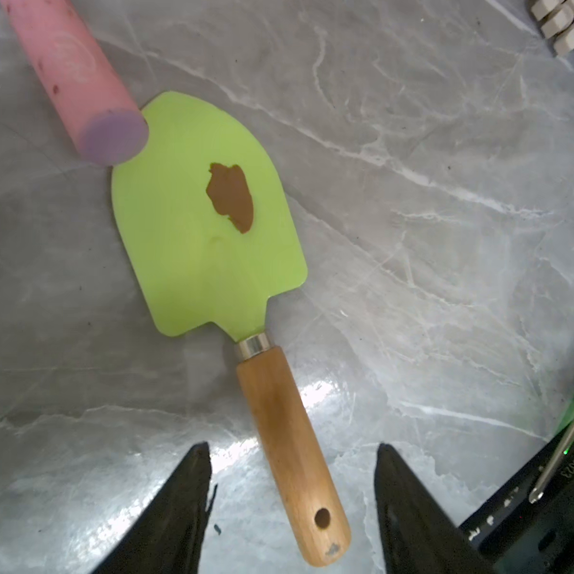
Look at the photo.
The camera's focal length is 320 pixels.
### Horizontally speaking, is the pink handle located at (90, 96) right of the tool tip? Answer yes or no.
no

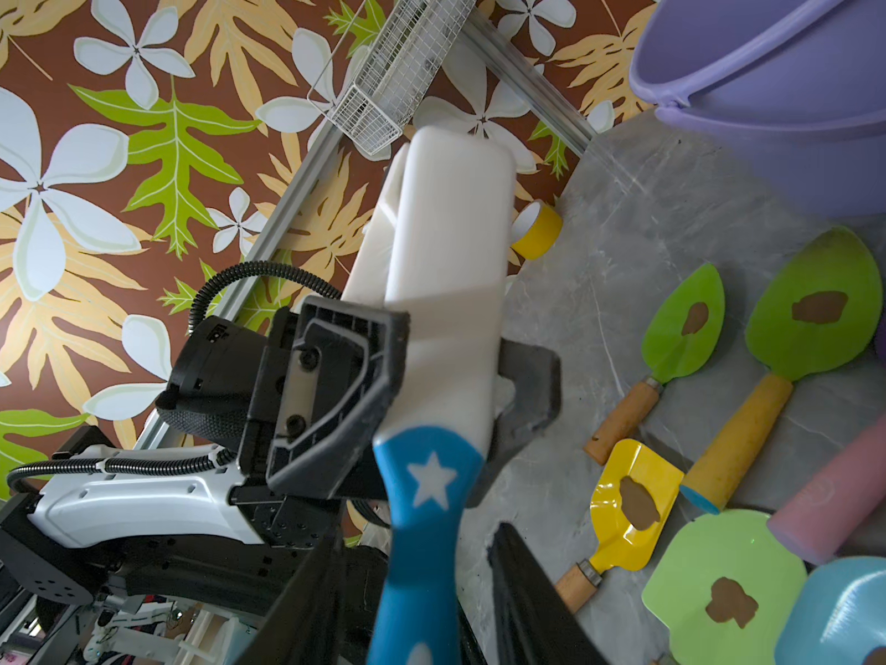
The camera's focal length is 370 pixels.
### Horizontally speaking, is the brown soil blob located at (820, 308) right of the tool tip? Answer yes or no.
yes

